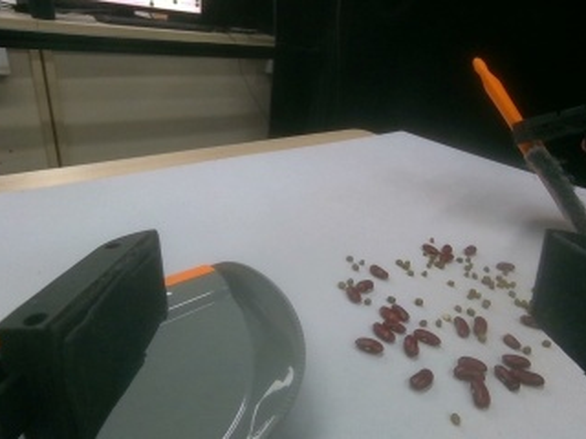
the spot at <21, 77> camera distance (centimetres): 122.2
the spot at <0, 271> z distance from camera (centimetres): 26.5
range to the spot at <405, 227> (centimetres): 38.0
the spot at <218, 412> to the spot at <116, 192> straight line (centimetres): 26.5
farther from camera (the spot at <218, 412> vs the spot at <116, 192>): spot at <116, 192>
